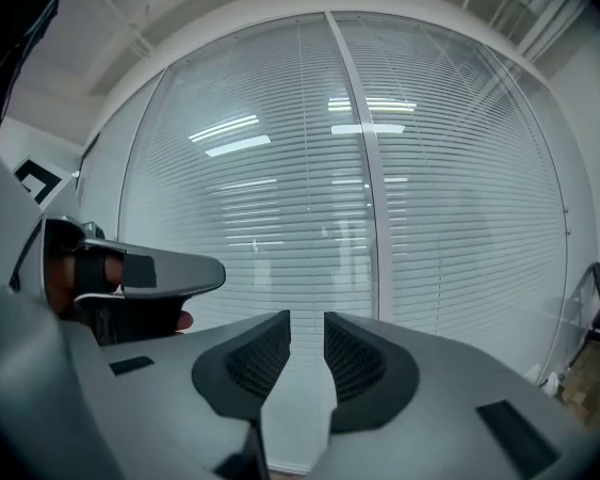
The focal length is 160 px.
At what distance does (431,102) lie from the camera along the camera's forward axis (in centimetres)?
30.3

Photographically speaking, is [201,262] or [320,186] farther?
[320,186]

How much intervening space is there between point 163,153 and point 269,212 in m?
0.531

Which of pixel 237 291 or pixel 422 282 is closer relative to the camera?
pixel 422 282

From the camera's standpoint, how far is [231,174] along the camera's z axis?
0.403 m

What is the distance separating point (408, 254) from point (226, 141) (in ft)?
1.894

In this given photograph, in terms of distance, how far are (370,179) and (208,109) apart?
604mm

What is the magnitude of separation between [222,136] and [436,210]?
0.629m

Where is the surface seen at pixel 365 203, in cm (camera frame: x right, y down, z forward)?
(14.7, -8.2, 34.2)

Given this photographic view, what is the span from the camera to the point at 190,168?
0.431 meters

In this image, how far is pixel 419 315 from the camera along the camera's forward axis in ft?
1.028

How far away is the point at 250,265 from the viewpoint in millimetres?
386

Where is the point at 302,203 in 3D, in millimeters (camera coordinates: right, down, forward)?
(5, -86, 368)

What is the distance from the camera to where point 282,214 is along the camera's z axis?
1.229ft

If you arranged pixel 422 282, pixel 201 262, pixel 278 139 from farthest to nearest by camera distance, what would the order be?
pixel 278 139 > pixel 422 282 > pixel 201 262

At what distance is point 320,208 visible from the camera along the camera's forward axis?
36.0 centimetres

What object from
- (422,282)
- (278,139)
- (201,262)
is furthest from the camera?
(278,139)

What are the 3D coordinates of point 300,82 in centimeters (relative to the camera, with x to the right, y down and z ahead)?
(-0.3, -49.3, 37.8)

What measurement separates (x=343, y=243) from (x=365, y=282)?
99 millimetres

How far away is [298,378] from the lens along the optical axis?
36.0cm

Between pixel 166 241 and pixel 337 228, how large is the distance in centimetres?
52.2

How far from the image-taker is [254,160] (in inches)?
15.46

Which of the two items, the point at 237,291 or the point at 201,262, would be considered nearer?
the point at 201,262
